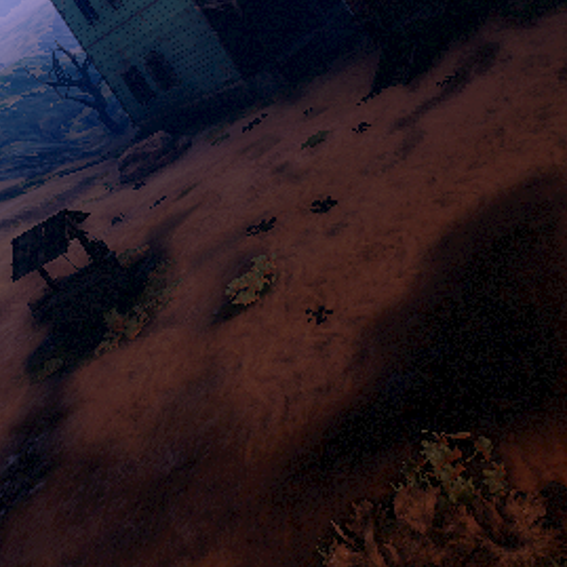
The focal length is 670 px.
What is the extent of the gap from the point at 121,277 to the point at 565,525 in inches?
429

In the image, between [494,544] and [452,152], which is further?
[452,152]

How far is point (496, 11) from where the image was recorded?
16019mm

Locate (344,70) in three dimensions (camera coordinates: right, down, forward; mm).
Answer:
(1840, -6548, 20337)

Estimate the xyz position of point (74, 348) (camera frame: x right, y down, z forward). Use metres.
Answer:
(-4.33, 1.30, 13.90)

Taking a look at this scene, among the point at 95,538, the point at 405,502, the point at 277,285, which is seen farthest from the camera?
the point at 277,285

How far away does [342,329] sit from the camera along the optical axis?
30.5 ft

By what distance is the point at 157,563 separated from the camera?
7.80 metres

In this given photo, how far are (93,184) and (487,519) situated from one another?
22.8 meters

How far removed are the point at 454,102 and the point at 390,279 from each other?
558 centimetres

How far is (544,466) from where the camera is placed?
20.8ft

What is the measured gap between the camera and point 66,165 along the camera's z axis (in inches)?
1312

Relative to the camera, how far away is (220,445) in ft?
28.5

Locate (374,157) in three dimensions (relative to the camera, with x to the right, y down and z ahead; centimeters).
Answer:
(172, -256, 1351)

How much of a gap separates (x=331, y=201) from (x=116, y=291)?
5133 millimetres

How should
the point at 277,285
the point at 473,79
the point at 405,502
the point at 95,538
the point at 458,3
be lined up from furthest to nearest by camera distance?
the point at 458,3 → the point at 473,79 → the point at 277,285 → the point at 95,538 → the point at 405,502

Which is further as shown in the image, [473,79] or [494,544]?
[473,79]

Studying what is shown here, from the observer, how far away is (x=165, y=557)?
780 centimetres

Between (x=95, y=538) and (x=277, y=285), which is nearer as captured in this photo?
(x=95, y=538)

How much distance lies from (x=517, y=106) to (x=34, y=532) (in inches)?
396

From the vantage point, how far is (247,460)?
8204 mm

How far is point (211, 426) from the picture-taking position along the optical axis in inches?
358

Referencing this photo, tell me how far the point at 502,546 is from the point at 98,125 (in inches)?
1688
